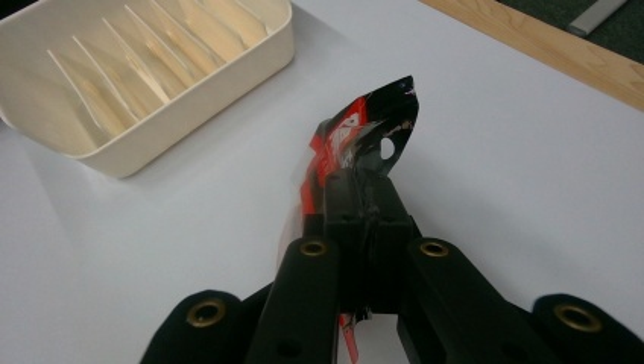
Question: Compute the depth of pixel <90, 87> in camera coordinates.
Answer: The camera is 33 centimetres from pixel <90, 87>.

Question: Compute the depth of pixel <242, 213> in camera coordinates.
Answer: The camera is 27 centimetres from pixel <242, 213>.

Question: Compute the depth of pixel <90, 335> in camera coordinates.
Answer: The camera is 23 centimetres from pixel <90, 335>.

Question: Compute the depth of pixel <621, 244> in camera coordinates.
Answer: The camera is 22 centimetres from pixel <621, 244>.

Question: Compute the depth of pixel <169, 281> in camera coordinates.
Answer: The camera is 25 centimetres from pixel <169, 281>.

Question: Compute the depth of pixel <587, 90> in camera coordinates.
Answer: The camera is 28 centimetres from pixel <587, 90>.

